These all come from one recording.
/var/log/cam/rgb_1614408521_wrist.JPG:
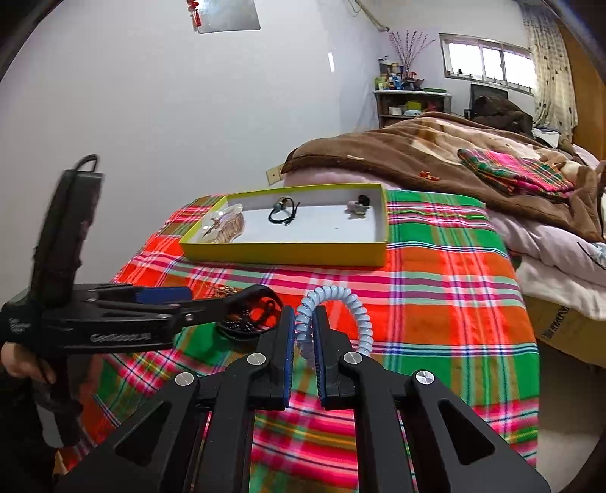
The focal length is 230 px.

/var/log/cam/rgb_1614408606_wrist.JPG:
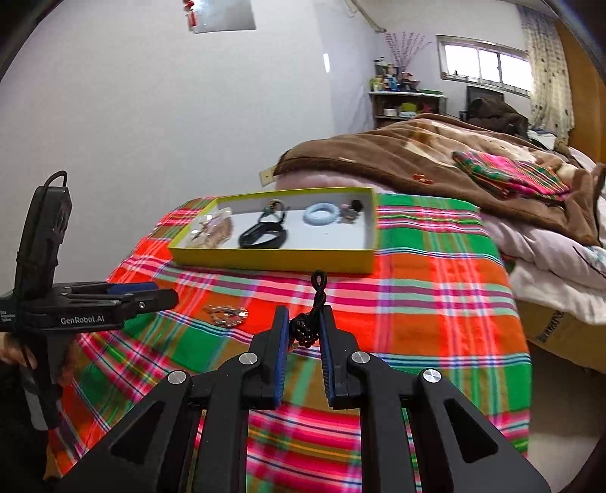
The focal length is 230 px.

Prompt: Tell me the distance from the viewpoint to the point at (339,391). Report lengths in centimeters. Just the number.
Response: 6.4

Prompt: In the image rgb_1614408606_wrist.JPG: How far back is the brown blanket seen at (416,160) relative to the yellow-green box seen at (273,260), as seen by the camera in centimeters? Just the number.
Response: 29.5

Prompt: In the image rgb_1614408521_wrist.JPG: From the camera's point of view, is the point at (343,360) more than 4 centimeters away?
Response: Yes

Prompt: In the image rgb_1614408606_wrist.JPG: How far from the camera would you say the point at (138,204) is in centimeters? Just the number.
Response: 80.7

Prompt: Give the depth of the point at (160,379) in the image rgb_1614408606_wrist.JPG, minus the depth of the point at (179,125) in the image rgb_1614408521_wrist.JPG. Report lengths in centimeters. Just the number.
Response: -64.1

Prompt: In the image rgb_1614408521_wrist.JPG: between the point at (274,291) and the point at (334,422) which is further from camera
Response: point at (274,291)

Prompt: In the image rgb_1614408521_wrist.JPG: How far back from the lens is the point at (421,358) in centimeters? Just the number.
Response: 15.2

